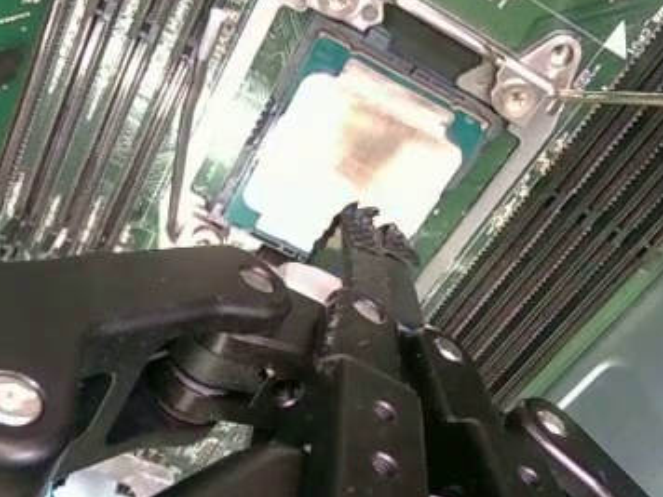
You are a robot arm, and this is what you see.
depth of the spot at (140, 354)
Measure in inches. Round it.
Roughly 4 inches.
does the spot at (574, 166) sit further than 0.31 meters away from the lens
No
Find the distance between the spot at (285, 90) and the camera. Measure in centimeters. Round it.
Depth: 17 centimeters.
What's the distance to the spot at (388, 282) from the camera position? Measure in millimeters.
142 millimeters or so.
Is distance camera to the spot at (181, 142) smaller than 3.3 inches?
No
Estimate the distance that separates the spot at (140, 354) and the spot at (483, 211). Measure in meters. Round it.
Approximately 0.12 meters.
